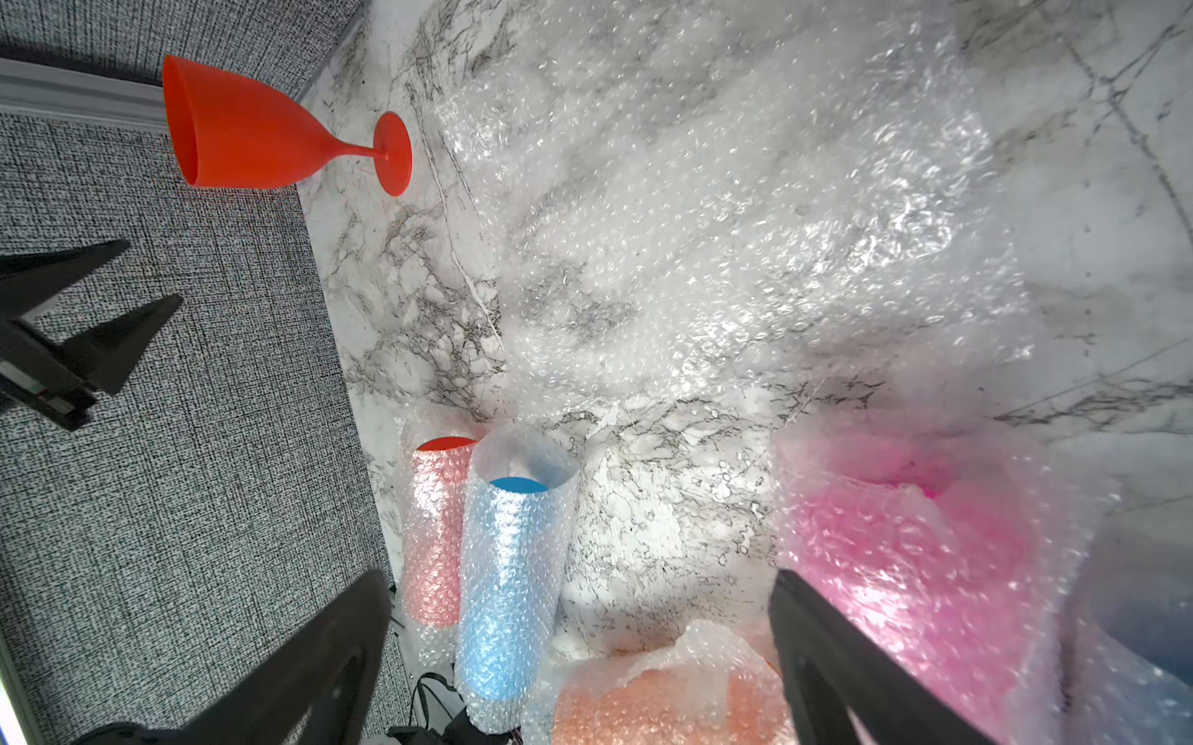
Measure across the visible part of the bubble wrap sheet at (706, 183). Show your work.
True size ≈ 32.4 cm
Edge pixels: (481, 218), (988, 141)
Size in the image = √((988 − 481)² + (218 − 141)²) = 513 px
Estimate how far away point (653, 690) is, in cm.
28.0
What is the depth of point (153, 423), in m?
0.54
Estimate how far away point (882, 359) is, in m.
0.21
